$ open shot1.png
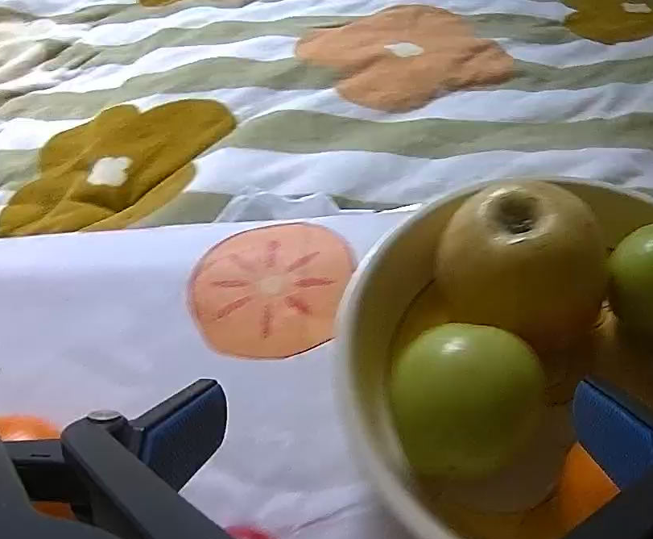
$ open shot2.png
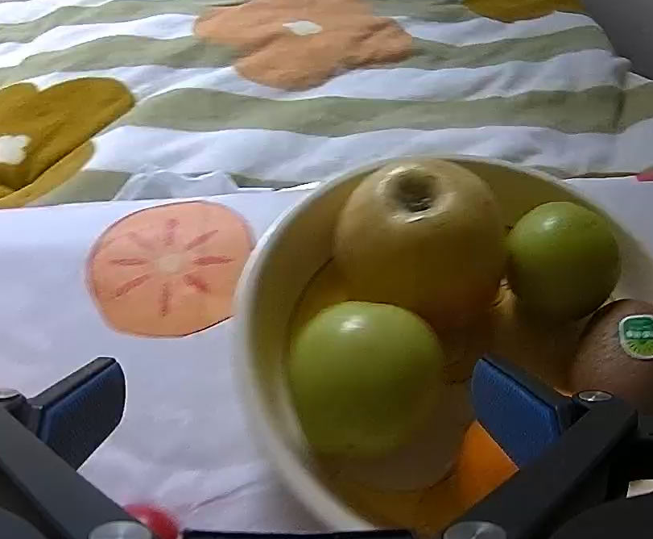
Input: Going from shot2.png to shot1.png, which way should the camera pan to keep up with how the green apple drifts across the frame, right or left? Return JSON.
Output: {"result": "right"}
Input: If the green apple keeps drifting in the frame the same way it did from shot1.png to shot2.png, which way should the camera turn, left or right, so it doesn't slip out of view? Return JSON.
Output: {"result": "left"}
